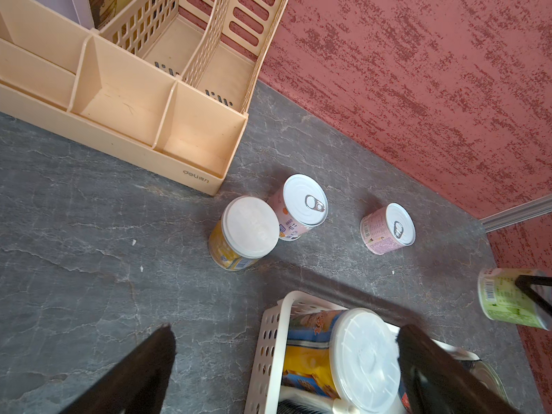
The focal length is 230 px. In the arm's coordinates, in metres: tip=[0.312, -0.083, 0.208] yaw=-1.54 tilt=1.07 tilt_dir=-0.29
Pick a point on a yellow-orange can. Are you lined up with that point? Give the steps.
Yellow-orange can: pixel (244, 233)
Where the gripper would land if it went straight down: (192, 343)
Error right in the image ≈ 0.021 m
Error up in the image ≈ 0.093 m
Image right, in the arm's axes = (cos(yaw), sin(yaw)) = (cos(-1.54), sin(-1.54)) = (0.031, -1.000)
Image up, in the arm's axes = (-sin(yaw), cos(yaw)) = (1.000, 0.031)
Move = error right × image right + error up × image up = 0.021 × (0.031, -1.000) + 0.093 × (1.000, 0.031) = (0.094, -0.018) m
Goal = tip + move = (0.312, -0.083) + (0.094, -0.018) = (0.406, -0.101) m
Distance to move = √(0.094² + (-0.018)²) = 0.096 m
Lined up (within 0.02 m)? 0.096 ≥ 0.02, so no
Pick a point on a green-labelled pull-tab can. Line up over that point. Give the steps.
Green-labelled pull-tab can: pixel (509, 300)
Where the gripper would land if it went straight down: (192, 343)
Error right in the image ≈ 0.382 m
Error up in the image ≈ 0.046 m
Image right, in the arm's axes = (cos(yaw), sin(yaw)) = (cos(-1.54), sin(-1.54)) = (0.031, -1.000)
Image up, in the arm's axes = (-sin(yaw), cos(yaw)) = (1.000, 0.031)
Move = error right × image right + error up × image up = 0.382 × (0.031, -1.000) + 0.046 × (1.000, 0.031) = (0.058, -0.381) m
Goal = tip + move = (0.312, -0.083) + (0.058, -0.381) = (0.370, -0.464) m
Distance to move = √(0.058² + (-0.381)²) = 0.385 m
Already lined up (within 0.02 m)? 0.385 ≥ 0.02, so no
